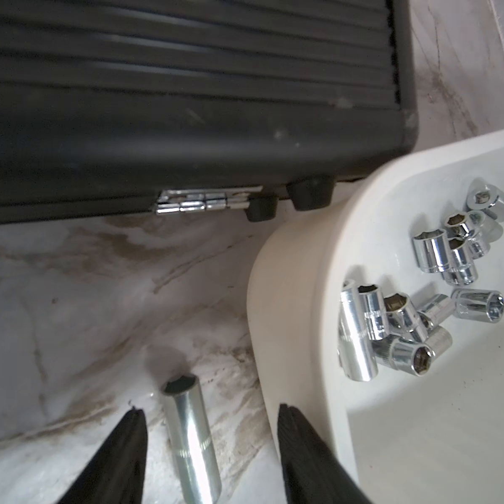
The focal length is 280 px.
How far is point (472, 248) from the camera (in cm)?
17.9
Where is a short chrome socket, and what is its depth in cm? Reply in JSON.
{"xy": [405, 355], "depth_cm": 14.7}
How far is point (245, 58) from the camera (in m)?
0.068
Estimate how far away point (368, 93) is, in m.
0.082
